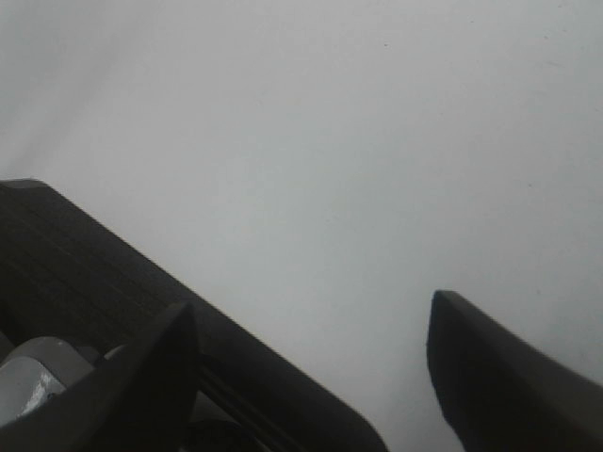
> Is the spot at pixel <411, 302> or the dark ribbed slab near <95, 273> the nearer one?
Going with the spot at pixel <411, 302>.
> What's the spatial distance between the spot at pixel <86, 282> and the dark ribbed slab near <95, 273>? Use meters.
About 0.008 meters.
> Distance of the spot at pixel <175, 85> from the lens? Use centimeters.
The camera is 38.1 centimeters from the spot at pixel <175, 85>.
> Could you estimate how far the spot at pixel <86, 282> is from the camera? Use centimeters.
Looks like 31.5 centimeters.
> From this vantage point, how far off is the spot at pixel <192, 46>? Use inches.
Roughly 15.4 inches from the viewpoint.
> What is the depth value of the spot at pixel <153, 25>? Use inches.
16.1 inches or so.
